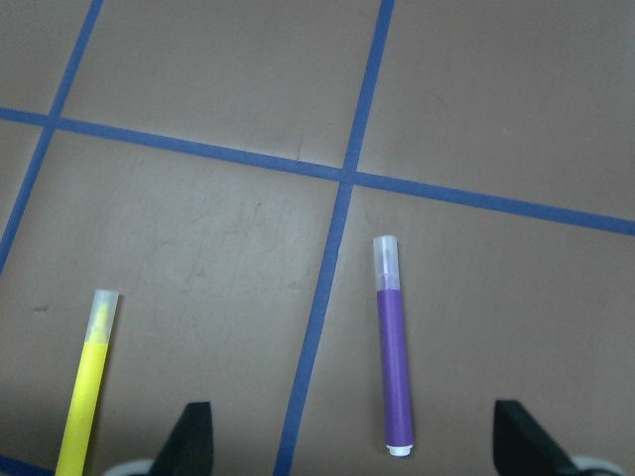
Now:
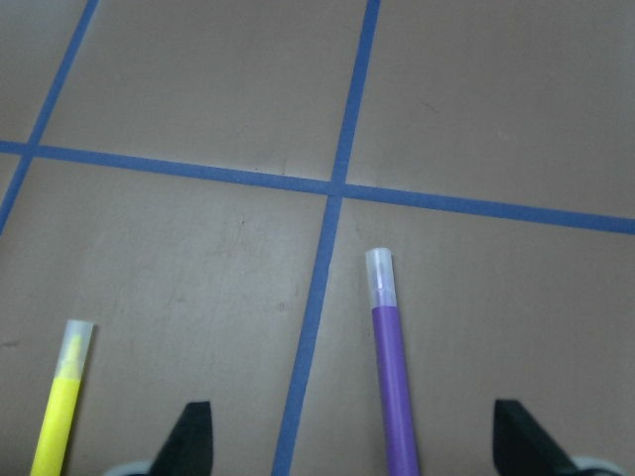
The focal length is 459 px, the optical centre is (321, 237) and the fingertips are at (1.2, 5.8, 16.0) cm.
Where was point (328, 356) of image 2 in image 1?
[336, 331]
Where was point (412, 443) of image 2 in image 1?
[408, 412]
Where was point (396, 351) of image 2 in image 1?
[398, 330]
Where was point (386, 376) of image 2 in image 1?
[388, 353]
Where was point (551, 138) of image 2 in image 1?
[551, 137]
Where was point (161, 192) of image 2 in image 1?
[180, 171]
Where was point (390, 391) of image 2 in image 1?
[391, 366]
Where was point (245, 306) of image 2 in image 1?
[260, 283]
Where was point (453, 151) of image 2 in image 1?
[460, 144]
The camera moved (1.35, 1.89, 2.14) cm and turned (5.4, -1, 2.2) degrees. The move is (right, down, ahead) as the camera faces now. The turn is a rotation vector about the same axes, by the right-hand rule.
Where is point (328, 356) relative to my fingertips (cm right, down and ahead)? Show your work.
In image 1: (336, 331)
Lens distortion: small
Without the rotation = (336, 331) rotated by (-5.4, 1, -2.2) degrees = (349, 376)
Shift in x = 349 - 328 = 21 px
Pixels from centre = 349 - 321 = 28 px
Depth = (focal length * move right - pixels from centre * move ahead) / shift = (459 * 1.35 - 28 * 2.14) / 21 = (619.65 - 59.92) / 21 = 559.73 / 21 = 26.7 cm
Right of the camera = (x - centre x) * depth / focal length = (328 - 321) * 26.7 / 459 = 0.4 cm
Down from the camera = (y - centre y) * depth / focal length = (356 - 237) * 26.7 / 459 = 6.9 cm
From the fingertips = (right, down, depth) - fingertips = (0.4, 6.9, 26.7) - (1.2, 5.8, 16.0) = (-0.8, 1.1, 10.7) cm
If I closed now, would that point be between the fingertips? no
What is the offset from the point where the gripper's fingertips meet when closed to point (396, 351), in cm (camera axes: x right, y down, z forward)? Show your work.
In image 1: (398, 330)
Lens distortion: small
Without the rotation = (398, 330) rotated by (-5.4, 1, -2.2) degrees = (413, 373)
Shift in y = 373 - 351 = 22 px
Pixels from centre = 373 - 237 = 136 px
Depth = (focal length * move down - pixels from centre * move ahead) / shift = (459 * 1.89 - 136 * 2.14) / 22 = (867.51 - 291.04) / 22 = 576.47 / 22 = 26.2 cm
Right of the camera = (x - centre x) * depth / focal length = (396 - 321) * 26.2 / 459 = 4.3 cm
Down from the camera = (y - centre y) * depth / focal length = (351 - 237) * 26.2 / 459 = 6.5 cm
From the fingertips = (right, down, depth) - fingertips = (4.3, 6.5, 26.2) - (1.2, 5.8, 16.0) = (3.1, 0.7, 10.2) cm
If I closed now, would that point be between the fingertips? no
